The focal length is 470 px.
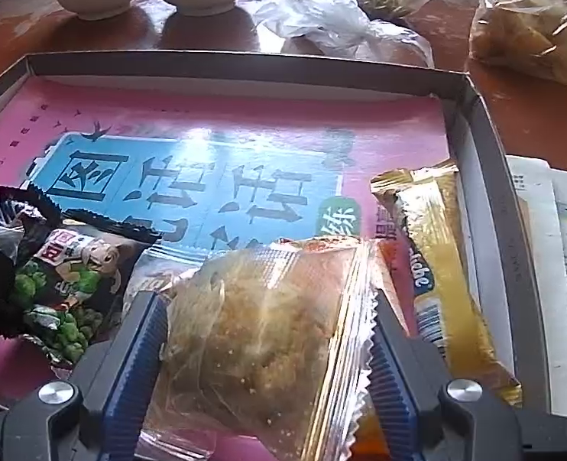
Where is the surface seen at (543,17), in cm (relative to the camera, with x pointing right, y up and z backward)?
(21.4, 16.5, -30.9)

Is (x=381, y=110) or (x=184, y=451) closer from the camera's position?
(x=184, y=451)

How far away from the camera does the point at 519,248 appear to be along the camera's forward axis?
165mm

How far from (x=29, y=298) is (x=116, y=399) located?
0.097m

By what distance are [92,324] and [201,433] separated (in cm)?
6.6

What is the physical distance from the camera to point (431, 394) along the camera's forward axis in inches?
3.17

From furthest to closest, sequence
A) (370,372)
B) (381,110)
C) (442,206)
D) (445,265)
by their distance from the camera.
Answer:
(381,110) > (442,206) > (445,265) > (370,372)

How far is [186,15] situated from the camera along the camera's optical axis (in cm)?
42.7

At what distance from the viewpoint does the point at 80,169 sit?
9.43 inches

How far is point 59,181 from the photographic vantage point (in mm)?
233

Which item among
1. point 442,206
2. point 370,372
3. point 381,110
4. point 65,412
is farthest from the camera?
point 381,110

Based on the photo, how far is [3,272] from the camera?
14.4 centimetres

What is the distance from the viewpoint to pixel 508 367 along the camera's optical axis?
0.147 m

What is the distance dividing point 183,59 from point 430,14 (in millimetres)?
288

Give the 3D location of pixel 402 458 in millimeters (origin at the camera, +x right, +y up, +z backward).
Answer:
(22, -42, -77)

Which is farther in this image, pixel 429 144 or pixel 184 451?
pixel 429 144

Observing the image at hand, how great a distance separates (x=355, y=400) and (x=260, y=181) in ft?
0.499

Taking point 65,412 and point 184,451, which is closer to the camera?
point 65,412

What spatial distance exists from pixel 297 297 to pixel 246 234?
0.106 metres

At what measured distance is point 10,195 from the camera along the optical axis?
0.643 ft

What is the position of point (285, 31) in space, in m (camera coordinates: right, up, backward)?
(0.002, 0.153, -0.340)

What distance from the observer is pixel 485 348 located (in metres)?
0.136

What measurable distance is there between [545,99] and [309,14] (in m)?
0.194
